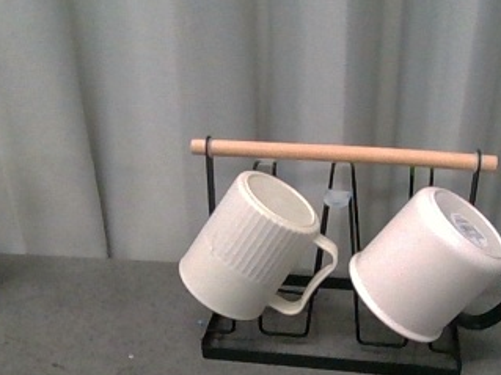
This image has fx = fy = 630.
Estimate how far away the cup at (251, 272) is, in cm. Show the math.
Physical size ≈ 11.6 cm
Edge pixels: (222, 315), (303, 197)
Size in pixels = √((303 − 222)² + (315 − 197)²) = 143 px
Distance = focal length × physical size ÷ size in pixels = 630 × 11.6 ÷ 143 = 51.1 cm
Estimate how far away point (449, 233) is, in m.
0.440
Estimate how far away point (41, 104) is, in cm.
60.9
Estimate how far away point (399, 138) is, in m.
0.649
